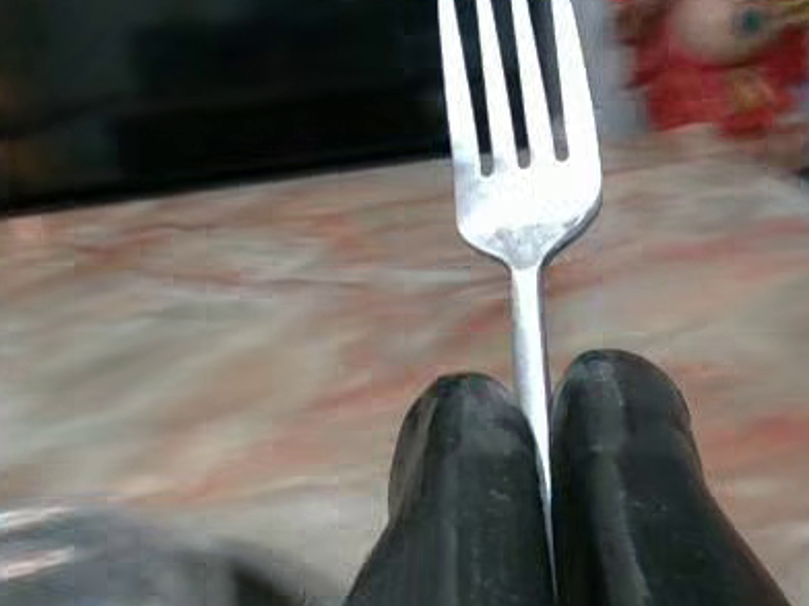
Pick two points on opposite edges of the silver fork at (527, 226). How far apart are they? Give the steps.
Actual size ~ 2.0 cm
Edges: (460, 233), (590, 221)
Size in pixels = sqrt((590 - 460)**2 + (233 - 221)**2) = 131 px
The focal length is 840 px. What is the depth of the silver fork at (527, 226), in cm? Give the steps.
Distance from the camera = focal length * actual size / size in pixels = 840 * 2.0 / 131 = 12.8 cm
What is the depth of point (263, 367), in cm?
46.4
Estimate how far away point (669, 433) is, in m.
0.083
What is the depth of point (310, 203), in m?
0.815
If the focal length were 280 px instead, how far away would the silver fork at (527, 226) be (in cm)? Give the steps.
Distance from the camera = focal length * actual size / size in pixels = 280 * 2.0 / 131 = 4.3 cm
